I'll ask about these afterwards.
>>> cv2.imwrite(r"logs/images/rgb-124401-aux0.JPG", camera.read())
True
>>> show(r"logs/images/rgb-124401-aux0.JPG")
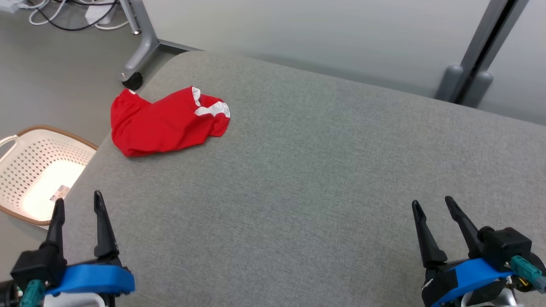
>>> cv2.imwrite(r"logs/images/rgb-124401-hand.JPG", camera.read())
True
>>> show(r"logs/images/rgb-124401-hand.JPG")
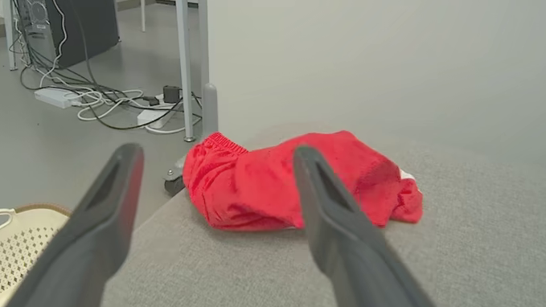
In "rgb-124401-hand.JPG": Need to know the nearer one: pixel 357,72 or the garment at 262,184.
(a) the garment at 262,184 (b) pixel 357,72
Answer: (a)
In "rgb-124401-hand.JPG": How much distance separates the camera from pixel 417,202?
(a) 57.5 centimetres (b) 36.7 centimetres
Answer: (b)
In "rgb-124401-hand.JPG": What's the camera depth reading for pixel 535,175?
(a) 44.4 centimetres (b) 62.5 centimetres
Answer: (a)
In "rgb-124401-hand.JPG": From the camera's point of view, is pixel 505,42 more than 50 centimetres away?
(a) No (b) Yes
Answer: (b)
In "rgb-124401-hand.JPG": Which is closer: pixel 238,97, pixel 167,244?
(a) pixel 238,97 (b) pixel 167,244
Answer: (b)
